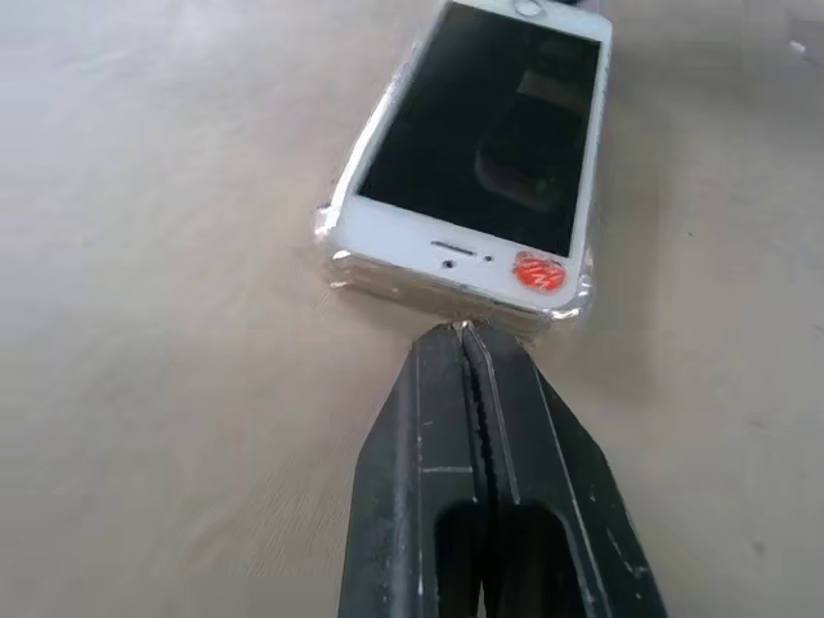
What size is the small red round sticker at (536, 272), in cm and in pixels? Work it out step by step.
True size ≈ 1.1 cm
Edge pixels: (514, 265), (563, 281)
Size in the image = √((563 − 514)² + (281 − 265)²) = 52 px
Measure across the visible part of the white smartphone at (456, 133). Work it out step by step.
True size ≈ 5.9 cm
Edge pixels: (374, 112), (593, 169)
Size in the image = √((593 − 374)² + (169 − 112)²) = 226 px
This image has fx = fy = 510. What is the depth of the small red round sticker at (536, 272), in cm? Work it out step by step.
Depth = focal length × true size ÷ size in the image = 510 × 1.1 ÷ 52 = 10.8 cm
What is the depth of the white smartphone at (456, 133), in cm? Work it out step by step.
Depth = focal length × true size ÷ size in the image = 510 × 5.9 ÷ 226 = 13.3 cm
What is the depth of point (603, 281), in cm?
13.0
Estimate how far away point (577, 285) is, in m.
0.111
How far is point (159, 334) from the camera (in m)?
0.106
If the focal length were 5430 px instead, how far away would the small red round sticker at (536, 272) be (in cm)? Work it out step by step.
Depth = focal length × true size ÷ size in the image = 5430 × 1.1 ÷ 52 = 114.9 cm
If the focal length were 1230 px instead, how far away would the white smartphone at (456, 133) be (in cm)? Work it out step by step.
Depth = focal length × true size ÷ size in the image = 1230 × 5.9 ÷ 226 = 32.1 cm
